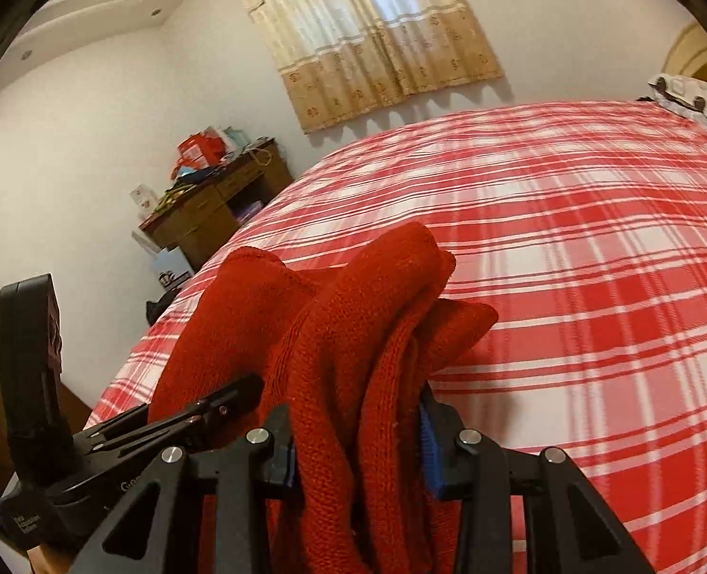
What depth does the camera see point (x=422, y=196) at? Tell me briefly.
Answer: Around 17.5 inches.
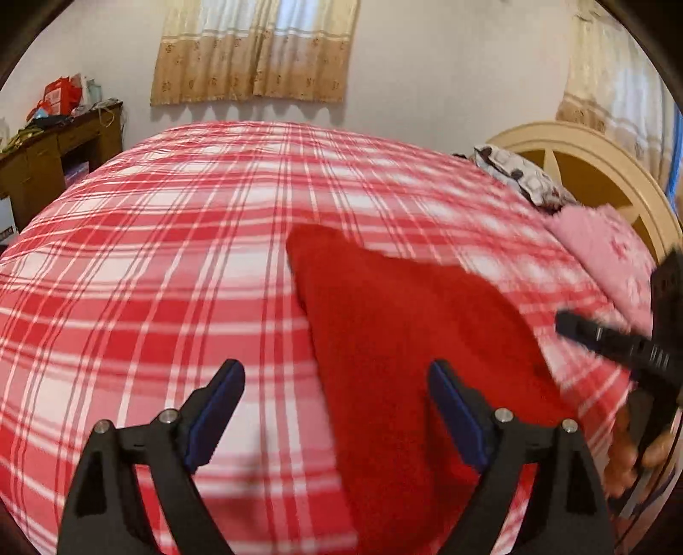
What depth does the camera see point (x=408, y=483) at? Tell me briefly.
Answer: Around 4.3 inches.
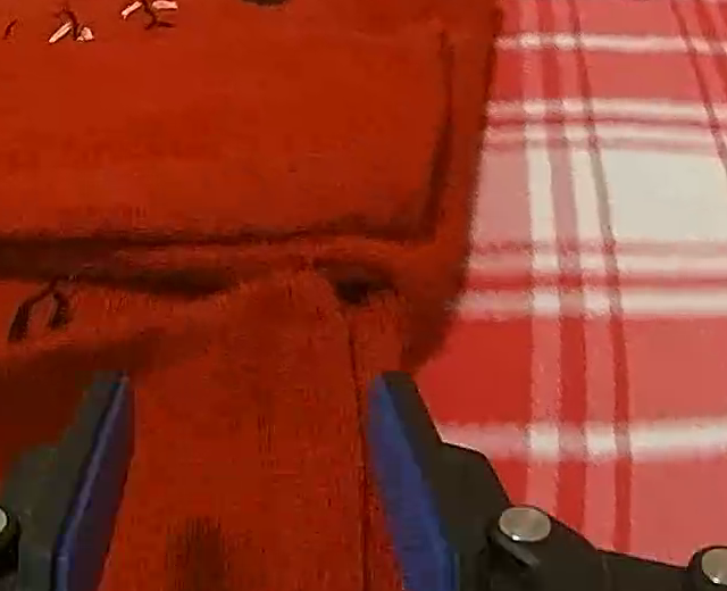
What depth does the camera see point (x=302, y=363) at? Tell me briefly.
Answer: Around 6.1 inches.
